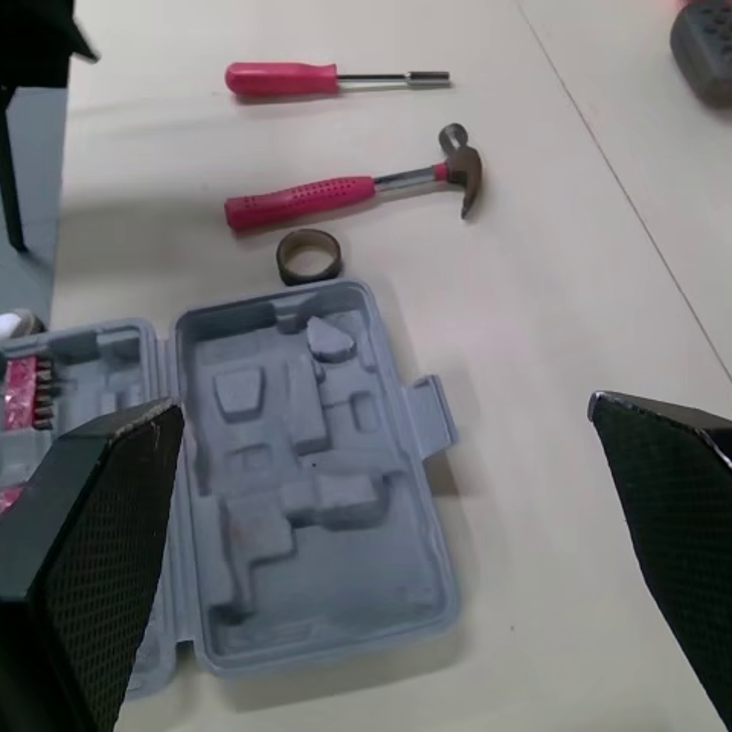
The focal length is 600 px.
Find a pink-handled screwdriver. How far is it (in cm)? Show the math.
Position in the image: (250, 80)
Endpoints: (226, 80), (449, 80)
Size in pixels = 449 − 226 = 223 px
True size ≈ 17.4 cm
Distance = focal length × true size ÷ size in pixels = 600 × 17.4 ÷ 223 = 46.8 cm
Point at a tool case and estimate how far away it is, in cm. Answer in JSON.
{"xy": [305, 549], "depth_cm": 29.1}
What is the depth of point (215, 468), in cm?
31.2
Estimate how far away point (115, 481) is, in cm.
7.2
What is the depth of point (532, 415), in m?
0.33
